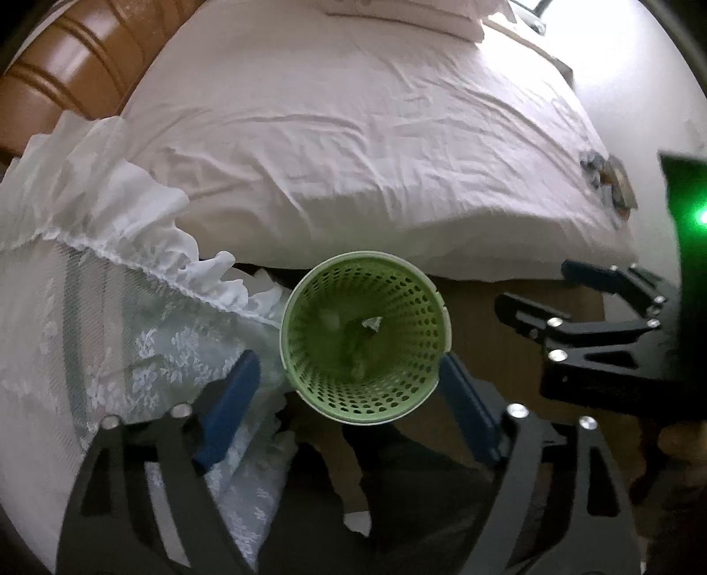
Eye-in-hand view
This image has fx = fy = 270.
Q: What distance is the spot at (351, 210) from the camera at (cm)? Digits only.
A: 46.2
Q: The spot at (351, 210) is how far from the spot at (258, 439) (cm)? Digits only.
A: 56.4
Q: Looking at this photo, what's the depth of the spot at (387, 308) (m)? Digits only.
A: 0.614
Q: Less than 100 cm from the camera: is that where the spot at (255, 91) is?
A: Yes
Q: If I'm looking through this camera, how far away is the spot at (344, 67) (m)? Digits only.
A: 0.531
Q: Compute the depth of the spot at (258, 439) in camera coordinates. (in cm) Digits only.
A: 56.2
